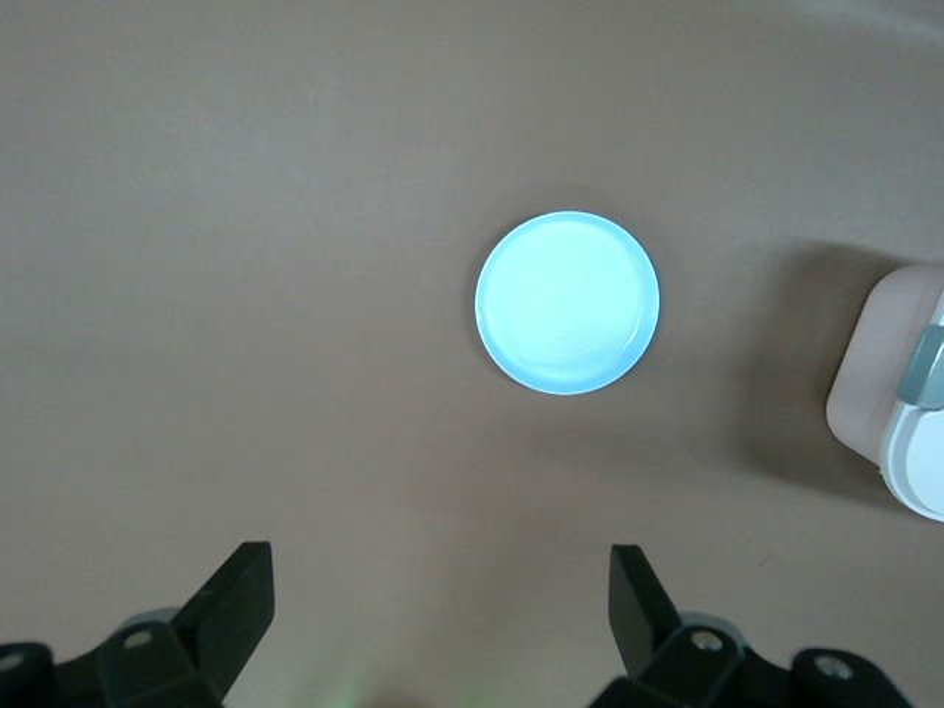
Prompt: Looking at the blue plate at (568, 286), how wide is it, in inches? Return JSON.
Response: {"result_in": 7.3}

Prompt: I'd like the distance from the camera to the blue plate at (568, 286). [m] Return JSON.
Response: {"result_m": 0.588}

